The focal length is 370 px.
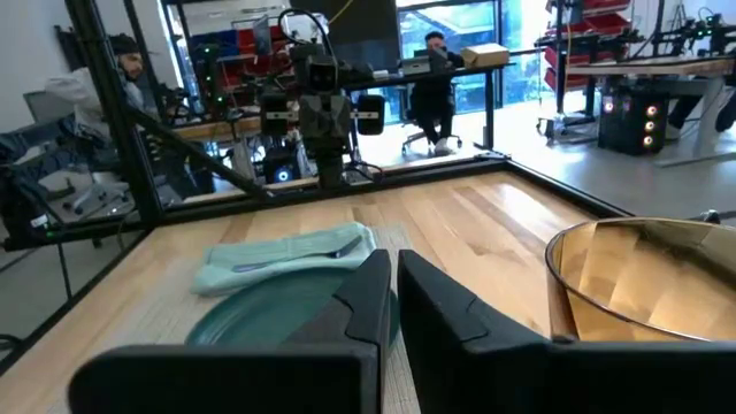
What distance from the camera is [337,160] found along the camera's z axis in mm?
751

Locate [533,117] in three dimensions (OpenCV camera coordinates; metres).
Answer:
(2.040, -1.110, 4.583)

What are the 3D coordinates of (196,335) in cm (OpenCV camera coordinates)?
(-16.3, 12.1, 35.4)

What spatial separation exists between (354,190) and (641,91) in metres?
3.472

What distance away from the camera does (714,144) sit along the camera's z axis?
294.1 centimetres

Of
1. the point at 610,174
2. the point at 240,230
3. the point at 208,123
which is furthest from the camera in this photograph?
the point at 610,174

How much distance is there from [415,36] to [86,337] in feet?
13.161

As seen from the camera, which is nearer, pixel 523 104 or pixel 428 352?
pixel 428 352

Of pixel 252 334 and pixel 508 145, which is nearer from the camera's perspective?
pixel 252 334

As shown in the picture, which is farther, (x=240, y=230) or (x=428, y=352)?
(x=240, y=230)

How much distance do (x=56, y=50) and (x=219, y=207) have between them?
4195 millimetres

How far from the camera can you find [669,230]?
6.99 inches

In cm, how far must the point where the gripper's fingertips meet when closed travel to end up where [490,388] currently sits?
6.3

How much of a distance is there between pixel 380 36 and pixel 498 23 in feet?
4.458

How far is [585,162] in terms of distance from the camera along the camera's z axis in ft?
10.715

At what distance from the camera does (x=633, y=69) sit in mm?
2825

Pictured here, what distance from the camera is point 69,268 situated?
0.632 meters

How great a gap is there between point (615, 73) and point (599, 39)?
2.682 feet

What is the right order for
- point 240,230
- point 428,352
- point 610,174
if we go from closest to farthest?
1. point 428,352
2. point 240,230
3. point 610,174

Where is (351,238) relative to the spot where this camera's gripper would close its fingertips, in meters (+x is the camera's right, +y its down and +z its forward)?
(-0.033, 0.025, 0.433)

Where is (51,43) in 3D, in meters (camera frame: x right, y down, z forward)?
(-3.013, -1.575, 3.537)

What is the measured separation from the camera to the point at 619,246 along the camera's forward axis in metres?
0.183

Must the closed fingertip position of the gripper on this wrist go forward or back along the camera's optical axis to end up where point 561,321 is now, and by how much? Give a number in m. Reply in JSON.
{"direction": "forward", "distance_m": 0.033}

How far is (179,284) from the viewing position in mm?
509

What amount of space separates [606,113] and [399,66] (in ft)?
6.582

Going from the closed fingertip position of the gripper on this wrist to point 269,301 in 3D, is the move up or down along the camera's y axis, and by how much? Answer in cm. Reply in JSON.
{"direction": "down", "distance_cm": 8.5}

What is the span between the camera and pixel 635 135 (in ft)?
10.573
